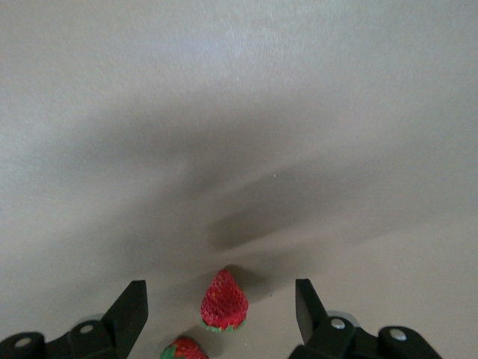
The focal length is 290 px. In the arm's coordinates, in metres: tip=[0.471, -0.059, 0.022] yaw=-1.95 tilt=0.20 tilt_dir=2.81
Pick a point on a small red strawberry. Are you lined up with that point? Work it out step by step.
Small red strawberry: pixel (225, 306)
Spot straight below the gripper: (223, 256)
Error right in the image ≈ 0.001 m
Error up in the image ≈ -0.026 m
Image right, in the arm's axes = (cos(yaw), sin(yaw)) = (cos(-1.95), sin(-1.95)) = (-0.370, -0.929)
Image up, in the arm's axes = (-sin(yaw), cos(yaw)) = (0.929, -0.370)
Move = error right × image right + error up × image up = 0.001 × (-0.370, -0.929) + (-0.026) × (0.929, -0.370) = (-0.025, 0.009) m
Target = tip + move = (0.471, -0.059) + (-0.025, 0.009) = (0.446, -0.050) m
Length of the move = √((-0.025)² + 0.009²) = 0.027 m
Lined up (within 0.02 m)? 0.027 ≥ 0.02, so no
